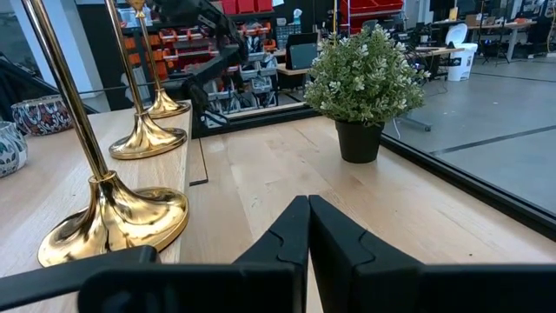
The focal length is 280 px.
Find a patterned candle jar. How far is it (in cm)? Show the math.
Location: (12, 140)
Edges: (13, 123), (13, 171)
Size in the image = 171 - 123 = 48 px
Real size: about 4.1 cm
Depth = focal length * real size / size in the image = 280 * 4.1 / 48 = 23.9 cm
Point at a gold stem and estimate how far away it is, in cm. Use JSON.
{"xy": [91, 153], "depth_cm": 12.4}
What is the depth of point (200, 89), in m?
0.699
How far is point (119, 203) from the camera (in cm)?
13.1
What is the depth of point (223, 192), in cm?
46.1
